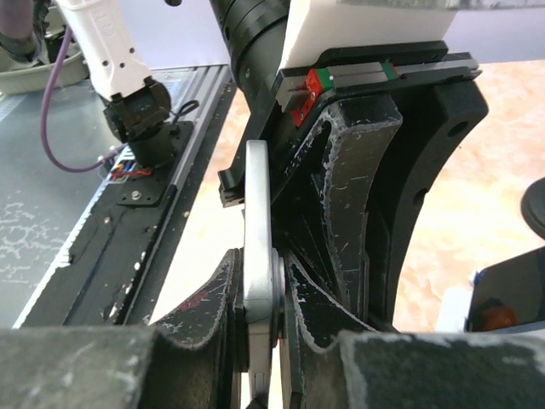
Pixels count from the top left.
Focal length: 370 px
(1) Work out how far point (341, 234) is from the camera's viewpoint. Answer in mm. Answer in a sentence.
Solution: Relative to the camera, point (341, 234) sits at a depth of 135 mm.
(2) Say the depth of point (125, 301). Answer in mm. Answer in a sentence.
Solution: The camera is separated from point (125, 301) by 438 mm.
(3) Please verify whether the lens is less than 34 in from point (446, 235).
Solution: Yes
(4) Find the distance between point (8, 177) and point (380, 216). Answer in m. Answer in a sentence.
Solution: Between point (8, 177) and point (380, 216), the distance is 0.705 m.
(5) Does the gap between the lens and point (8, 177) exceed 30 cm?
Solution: Yes
